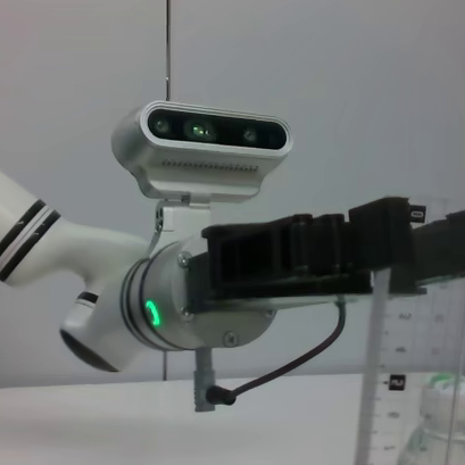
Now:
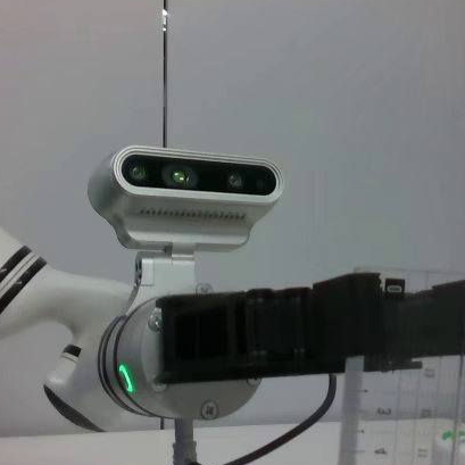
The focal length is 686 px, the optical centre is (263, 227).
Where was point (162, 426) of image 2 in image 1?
[164, 377]
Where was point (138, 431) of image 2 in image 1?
[141, 382]
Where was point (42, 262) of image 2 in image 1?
[57, 214]
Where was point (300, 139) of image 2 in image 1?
[299, 101]
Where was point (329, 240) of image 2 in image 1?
[326, 201]
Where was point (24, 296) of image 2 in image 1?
[41, 246]
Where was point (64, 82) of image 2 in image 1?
[68, 42]
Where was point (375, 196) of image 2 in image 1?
[372, 158]
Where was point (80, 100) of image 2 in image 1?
[83, 61]
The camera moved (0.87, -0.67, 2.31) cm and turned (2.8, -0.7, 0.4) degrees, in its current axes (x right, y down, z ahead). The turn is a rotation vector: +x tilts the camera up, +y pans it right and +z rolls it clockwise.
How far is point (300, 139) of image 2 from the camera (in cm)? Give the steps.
Same point in image 1: (299, 101)
Lens distortion: small
Corrected for the turn = (299, 101) rotated by (-2.8, 0.7, -0.4) degrees = (306, 135)
Shift in x = 306 − 300 = 6 px, too small to triangulate
Estimated depth ≈ 80.6 cm
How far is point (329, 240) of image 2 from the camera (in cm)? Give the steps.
Same point in image 1: (326, 201)
Lens distortion: small
Corrected for the turn = (326, 201) rotated by (-2.8, 0.7, -0.4) degrees = (334, 234)
Shift in y = 234 − 240 = -6 px, too small to triangulate
Estimated depth ≈ 83.0 cm
